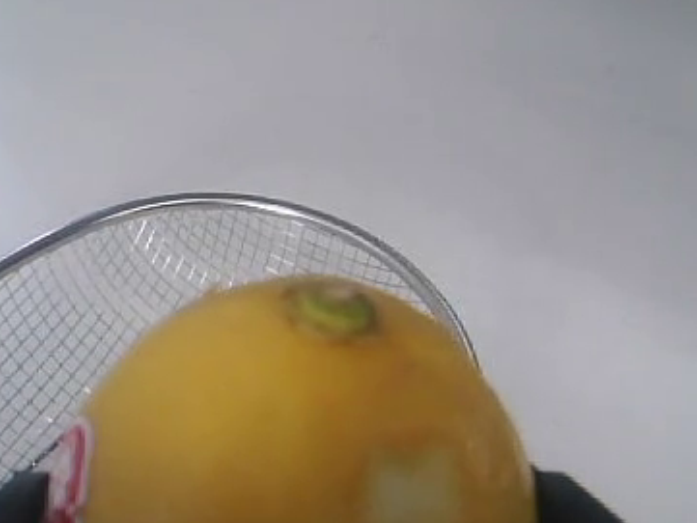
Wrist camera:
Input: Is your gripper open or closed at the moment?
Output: It looks open, with its dark fingers held well apart.
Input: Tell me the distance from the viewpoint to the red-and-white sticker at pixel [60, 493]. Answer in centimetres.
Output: 10.1
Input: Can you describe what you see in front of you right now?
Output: A large, rounded yellow-orange fruit with a small green stem spot fills the lower part of my view, with part of a red-and-white sticker at its left edge. Behind it is a round metal wire mesh basket on a plain, pale surface. Dark parts that look like my gripper's fingers show on either side of the fruit at the bottom.
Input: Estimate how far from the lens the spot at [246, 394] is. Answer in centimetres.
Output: 9.5
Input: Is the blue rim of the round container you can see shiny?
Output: The rim is shiny, but it is silver rather than blue.
